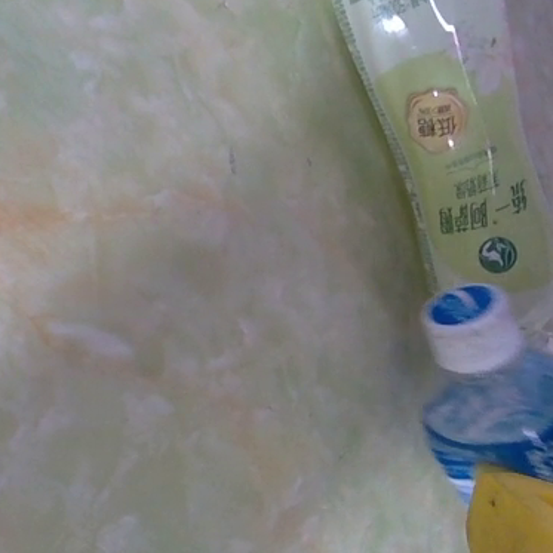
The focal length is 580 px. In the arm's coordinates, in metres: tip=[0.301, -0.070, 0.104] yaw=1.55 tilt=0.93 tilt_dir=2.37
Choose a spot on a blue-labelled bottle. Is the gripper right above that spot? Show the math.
Blue-labelled bottle: at (512, 409)
Where the gripper would land: (10, 415)
Error right in the image: about 0.159 m
Error up in the image: about -0.002 m
Image right, in the arm's axes = (cos(yaw), sin(yaw)) = (cos(1.55), sin(1.55)) = (0.021, 1.000)
Image up, in the arm's axes = (-sin(yaw), cos(yaw)) = (-1.000, 0.021)
Move = error right * image right + error up * image up = 0.159 * (0.021, 1.000) + (-0.002) * (-1.000, 0.021) = (0.005, 0.159) m
Goal = tip + move = (0.301, -0.070) + (0.005, 0.159) = (0.306, 0.089) m
Length of the move = sqrt(0.005^2 + 0.159^2) = 0.159 m
Lined up (within 0.02 m)? 0.159 >= 0.02, so no
